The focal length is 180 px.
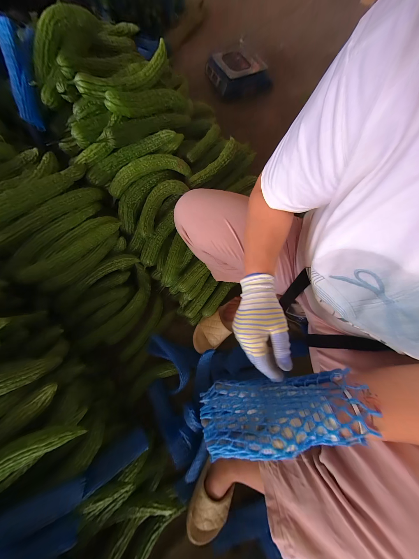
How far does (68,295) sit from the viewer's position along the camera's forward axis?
495 mm

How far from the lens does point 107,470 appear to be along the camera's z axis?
1.276 ft

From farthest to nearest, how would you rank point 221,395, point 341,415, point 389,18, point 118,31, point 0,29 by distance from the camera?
point 118,31 > point 0,29 > point 221,395 > point 341,415 > point 389,18

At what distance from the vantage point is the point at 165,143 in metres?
0.494

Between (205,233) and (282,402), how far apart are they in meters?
0.334

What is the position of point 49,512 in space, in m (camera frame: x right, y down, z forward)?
(-0.290, 0.423, 0.319)

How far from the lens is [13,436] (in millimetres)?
304

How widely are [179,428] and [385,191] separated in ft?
2.169

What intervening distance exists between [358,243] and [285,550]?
1.616 ft

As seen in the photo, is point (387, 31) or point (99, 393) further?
point (99, 393)

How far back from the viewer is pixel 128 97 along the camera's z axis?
41.9cm

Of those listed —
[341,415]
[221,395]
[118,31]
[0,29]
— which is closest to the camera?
[341,415]

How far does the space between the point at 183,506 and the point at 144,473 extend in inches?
5.80

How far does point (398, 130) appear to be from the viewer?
0.128m

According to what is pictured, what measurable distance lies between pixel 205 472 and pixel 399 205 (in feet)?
2.239

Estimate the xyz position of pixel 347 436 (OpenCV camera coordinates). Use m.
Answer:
(0.169, 0.193, 0.217)

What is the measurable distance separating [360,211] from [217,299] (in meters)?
0.459

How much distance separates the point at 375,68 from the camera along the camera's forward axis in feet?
0.399

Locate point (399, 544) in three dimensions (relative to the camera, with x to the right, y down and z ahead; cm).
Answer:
(20.5, 28.6, 19.0)

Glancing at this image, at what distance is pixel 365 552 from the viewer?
0.208 metres

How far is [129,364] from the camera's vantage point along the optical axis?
604 millimetres

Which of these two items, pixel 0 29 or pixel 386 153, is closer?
pixel 386 153

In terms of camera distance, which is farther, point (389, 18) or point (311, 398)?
point (311, 398)
